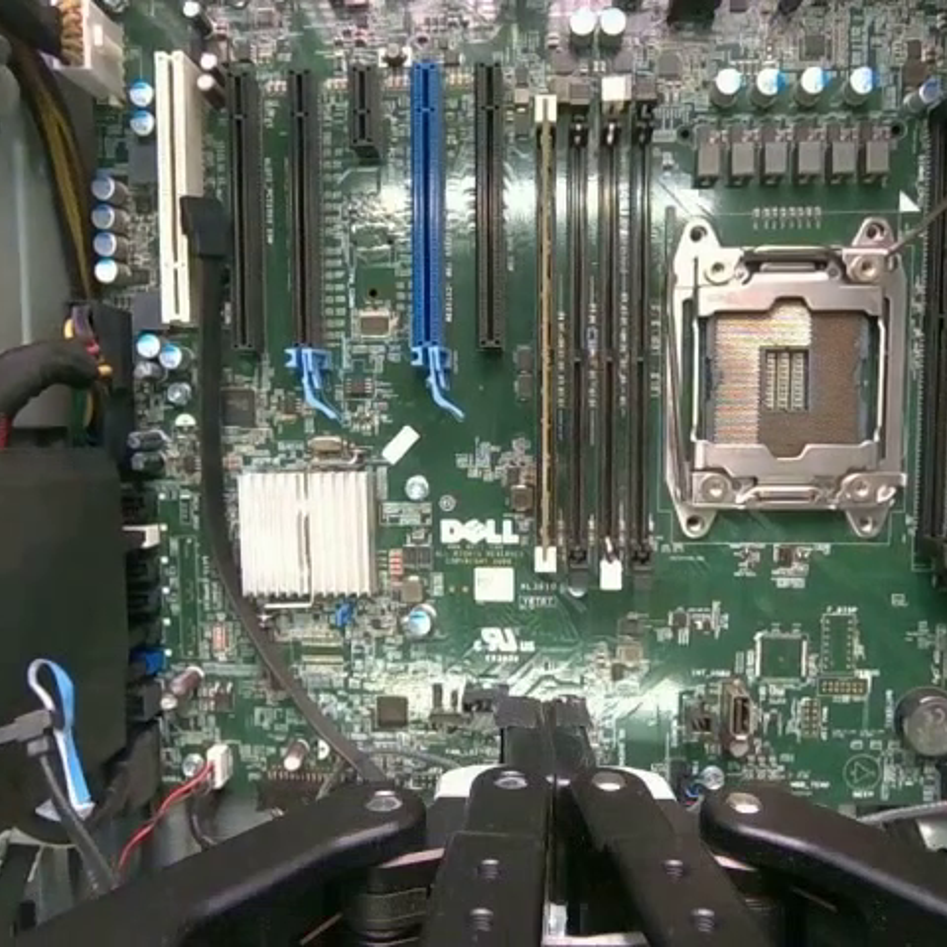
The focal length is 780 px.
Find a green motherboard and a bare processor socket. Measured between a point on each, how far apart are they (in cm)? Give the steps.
Green motherboard: at (511, 592), depth ≈ 26.7 cm
Bare processor socket: at (786, 375), depth ≈ 25.3 cm
Difference in the image plane ≈ 11.5 cm
Depth difference = 26.7 - 25.3 = 1.4 cm
Straight-line distance = √(difference in the image plane² + depth difference²) = √(11.5² + 1.4²) = 11.6 cm
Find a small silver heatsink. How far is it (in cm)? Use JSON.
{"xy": [304, 533], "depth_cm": 26.2}
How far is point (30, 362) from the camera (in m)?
0.205
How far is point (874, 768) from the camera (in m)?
0.264
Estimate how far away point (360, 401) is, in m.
0.266
